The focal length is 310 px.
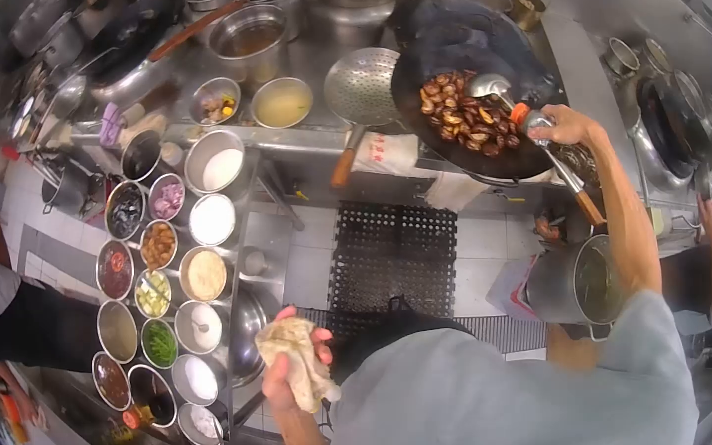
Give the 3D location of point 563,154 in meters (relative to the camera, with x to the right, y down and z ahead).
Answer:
(0.356, -0.110, 0.429)

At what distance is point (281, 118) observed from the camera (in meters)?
0.83

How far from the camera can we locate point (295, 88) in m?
0.78

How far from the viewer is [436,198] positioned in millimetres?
885

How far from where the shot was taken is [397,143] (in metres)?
0.73

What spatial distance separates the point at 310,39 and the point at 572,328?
1.70 m

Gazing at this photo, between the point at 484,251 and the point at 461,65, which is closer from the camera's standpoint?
the point at 461,65

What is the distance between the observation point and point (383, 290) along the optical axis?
136.7cm

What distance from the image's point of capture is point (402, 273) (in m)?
1.39

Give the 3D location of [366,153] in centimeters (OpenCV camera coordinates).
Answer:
(2.5, -17.0, 74.3)

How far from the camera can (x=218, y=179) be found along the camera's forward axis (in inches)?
26.89

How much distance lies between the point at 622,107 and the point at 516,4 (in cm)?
59.8

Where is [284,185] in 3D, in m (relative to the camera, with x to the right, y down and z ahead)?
(-0.250, -0.122, 1.034)

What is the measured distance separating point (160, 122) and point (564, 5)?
88.45 inches

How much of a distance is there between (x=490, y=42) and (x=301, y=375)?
87.9 cm

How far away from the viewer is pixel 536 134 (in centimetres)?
44.2

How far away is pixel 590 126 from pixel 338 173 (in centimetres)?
49.9

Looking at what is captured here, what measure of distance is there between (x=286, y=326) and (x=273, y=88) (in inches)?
27.25

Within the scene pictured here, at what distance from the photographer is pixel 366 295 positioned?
136.6cm
